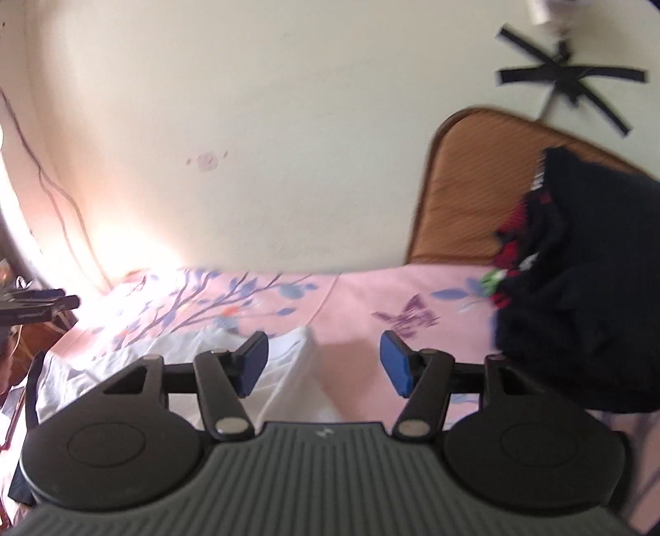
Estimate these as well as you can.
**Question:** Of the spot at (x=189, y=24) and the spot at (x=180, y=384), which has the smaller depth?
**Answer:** The spot at (x=180, y=384)

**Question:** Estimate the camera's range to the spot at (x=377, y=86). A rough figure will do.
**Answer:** About 213 millimetres

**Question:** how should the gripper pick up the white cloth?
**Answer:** Pinch a raised fold between the two fingertips and lift slowly so it doesn't drag the sheet underneath.

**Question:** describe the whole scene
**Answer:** A pink sheet with a branch and butterfly print covers a bed against a pale wall, with a brown padded headboard at the right. A white cloth lies on the left part of the sheet and a dark bundle of fabric sits on the right. Black tape is stuck in a star shape on the wall, a cable hangs at the left, and a black gripper fills the bottom of the view.

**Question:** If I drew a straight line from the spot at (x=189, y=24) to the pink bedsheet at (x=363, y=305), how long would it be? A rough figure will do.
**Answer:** About 373 millimetres

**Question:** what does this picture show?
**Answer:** A two-fingered gripper with blue-tipped fingers in front of a bed with a pink patterned sheet, with white and black cloth items lying on it.

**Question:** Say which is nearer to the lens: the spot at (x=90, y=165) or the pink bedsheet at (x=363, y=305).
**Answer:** The pink bedsheet at (x=363, y=305)

